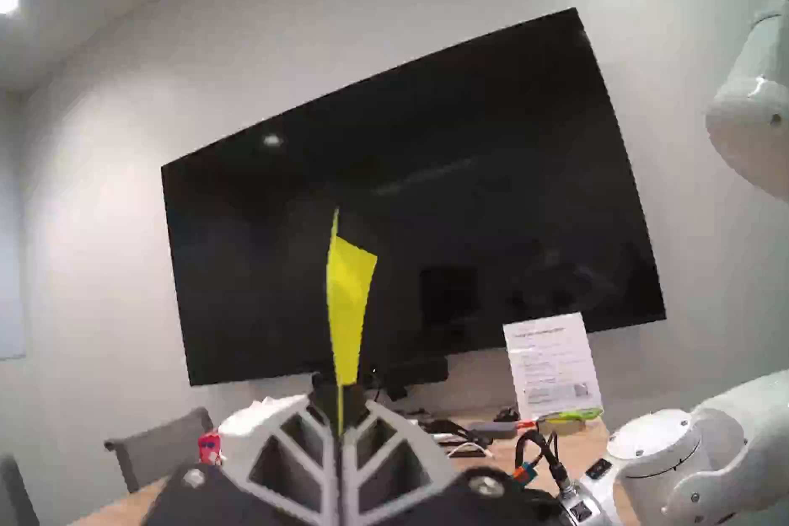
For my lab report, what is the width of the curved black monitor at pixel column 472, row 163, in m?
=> 0.96
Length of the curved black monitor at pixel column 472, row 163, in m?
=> 1.64
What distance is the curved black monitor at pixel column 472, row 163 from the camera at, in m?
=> 1.22
